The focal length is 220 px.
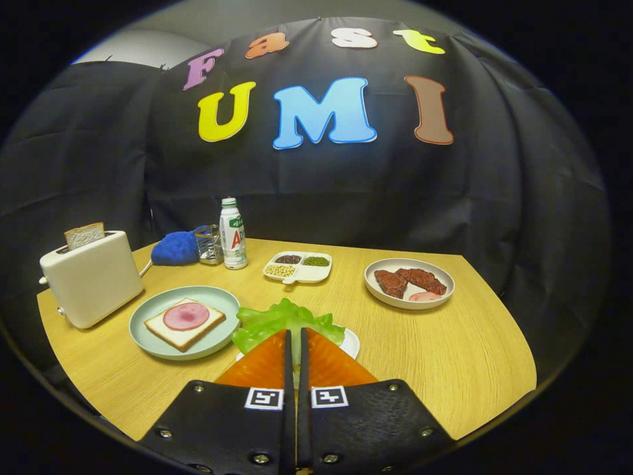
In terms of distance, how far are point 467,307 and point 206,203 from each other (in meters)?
0.971

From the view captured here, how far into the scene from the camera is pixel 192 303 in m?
0.332

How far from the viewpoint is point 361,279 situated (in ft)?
1.616

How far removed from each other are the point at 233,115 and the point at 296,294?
0.801 m

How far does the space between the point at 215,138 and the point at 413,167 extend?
763 millimetres

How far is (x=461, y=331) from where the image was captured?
275mm

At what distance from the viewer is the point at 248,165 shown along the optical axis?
0.731 metres

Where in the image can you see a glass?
(208, 245)

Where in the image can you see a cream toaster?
(91,280)

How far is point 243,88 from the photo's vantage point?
647mm

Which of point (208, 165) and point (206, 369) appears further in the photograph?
point (208, 165)

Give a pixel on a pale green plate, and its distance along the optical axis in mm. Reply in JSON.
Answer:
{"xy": [143, 326], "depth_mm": 243}

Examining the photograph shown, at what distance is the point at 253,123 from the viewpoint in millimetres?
682

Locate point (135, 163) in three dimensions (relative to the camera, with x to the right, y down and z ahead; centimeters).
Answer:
(-99.5, -50.1, 82.2)

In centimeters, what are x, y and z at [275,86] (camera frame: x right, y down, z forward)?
(-13.8, -66.5, 62.0)

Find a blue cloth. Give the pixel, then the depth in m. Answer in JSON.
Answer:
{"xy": [175, 249], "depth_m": 0.528}

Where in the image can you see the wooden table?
[464,356]

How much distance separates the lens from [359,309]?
37.4cm

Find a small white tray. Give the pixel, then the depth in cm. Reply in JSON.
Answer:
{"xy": [351, 342], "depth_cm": 26.7}

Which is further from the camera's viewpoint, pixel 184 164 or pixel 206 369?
pixel 184 164

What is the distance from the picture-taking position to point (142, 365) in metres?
0.173

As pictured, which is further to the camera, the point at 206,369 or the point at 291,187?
the point at 291,187

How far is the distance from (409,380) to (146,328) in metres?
0.405
